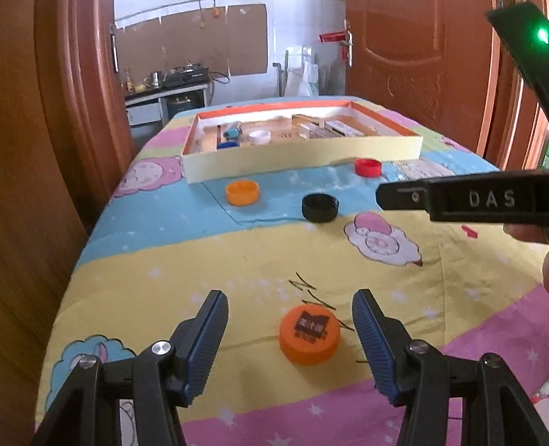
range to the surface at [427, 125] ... 28.8 inches
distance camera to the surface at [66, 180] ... 10.4 inches
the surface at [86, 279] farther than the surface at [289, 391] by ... 2.3 inches
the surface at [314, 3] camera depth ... 68.5 inches
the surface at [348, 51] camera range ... 41.8 inches
